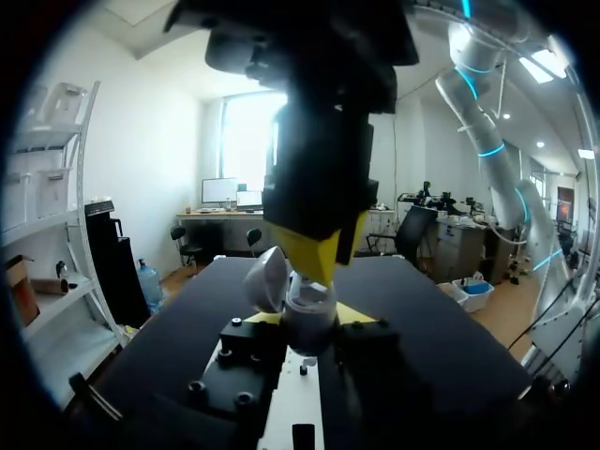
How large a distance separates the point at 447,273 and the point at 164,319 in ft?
6.604

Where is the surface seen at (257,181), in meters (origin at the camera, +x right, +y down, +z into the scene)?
(-0.744, -0.694, 2.729)

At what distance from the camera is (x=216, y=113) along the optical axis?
96.56 inches

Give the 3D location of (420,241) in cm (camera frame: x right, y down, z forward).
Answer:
(78.9, 8.5, 123.6)

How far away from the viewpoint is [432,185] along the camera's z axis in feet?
8.513

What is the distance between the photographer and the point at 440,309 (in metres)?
0.333

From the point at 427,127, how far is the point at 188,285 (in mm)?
3449

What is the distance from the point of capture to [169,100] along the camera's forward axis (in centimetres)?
157.0

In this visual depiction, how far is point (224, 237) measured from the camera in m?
2.574

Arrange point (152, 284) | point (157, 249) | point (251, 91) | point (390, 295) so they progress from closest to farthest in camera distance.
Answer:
point (390, 295) → point (152, 284) → point (157, 249) → point (251, 91)

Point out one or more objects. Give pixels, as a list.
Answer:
- pale grey earbud case (310, 309)

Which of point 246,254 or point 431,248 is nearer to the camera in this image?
point 431,248

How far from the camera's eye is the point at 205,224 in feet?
8.148

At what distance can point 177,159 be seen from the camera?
202.5 centimetres

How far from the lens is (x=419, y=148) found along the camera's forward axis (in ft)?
8.335

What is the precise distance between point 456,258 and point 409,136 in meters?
2.071

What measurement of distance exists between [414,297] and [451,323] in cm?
12.4

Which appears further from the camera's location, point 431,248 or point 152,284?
point 431,248
